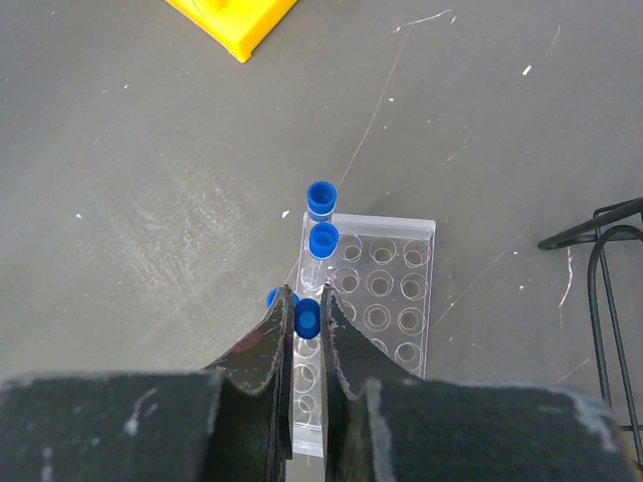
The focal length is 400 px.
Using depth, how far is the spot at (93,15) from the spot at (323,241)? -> around 12 inches
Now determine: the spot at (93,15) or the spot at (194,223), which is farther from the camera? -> the spot at (93,15)
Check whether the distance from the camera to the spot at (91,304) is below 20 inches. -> yes
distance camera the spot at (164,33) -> around 12 inches
